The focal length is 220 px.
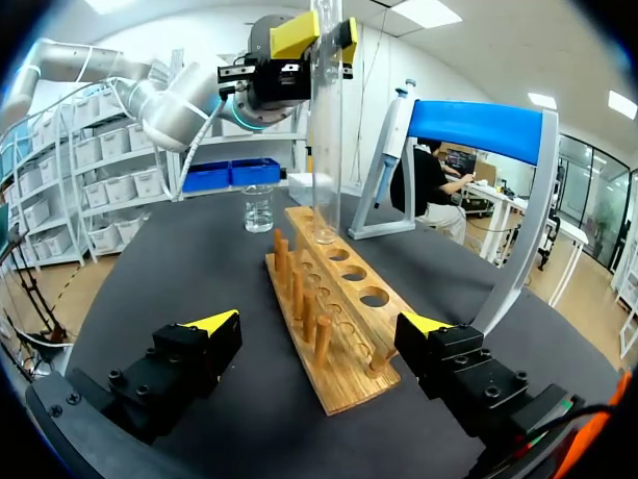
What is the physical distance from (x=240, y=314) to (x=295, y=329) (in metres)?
0.071

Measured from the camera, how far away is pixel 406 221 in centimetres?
46.8

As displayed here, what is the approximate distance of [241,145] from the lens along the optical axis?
6.730 feet

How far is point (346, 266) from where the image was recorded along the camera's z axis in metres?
0.181

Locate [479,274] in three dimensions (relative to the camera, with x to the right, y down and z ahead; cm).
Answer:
(28.2, 6.2, 30.9)

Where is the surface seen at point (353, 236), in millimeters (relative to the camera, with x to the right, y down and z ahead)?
(65, -5, 414)

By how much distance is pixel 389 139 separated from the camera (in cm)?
30.2

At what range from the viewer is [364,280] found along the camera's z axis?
0.163m

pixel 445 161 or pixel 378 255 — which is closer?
pixel 378 255

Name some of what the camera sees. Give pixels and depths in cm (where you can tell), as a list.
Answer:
- tube (326, 128)
- pipette (396, 120): 28.9 cm
- rack (337, 296)
- glass beaker (259, 210)

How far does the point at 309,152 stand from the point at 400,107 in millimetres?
1549

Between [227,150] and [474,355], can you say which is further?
[227,150]

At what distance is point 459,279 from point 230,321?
34.0 cm

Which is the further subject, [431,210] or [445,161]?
[445,161]

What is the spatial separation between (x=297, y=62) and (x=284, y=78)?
0.065 feet

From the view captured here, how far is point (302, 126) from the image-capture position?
2018 millimetres

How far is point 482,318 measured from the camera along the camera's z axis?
183 millimetres

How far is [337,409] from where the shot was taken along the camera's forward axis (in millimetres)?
130
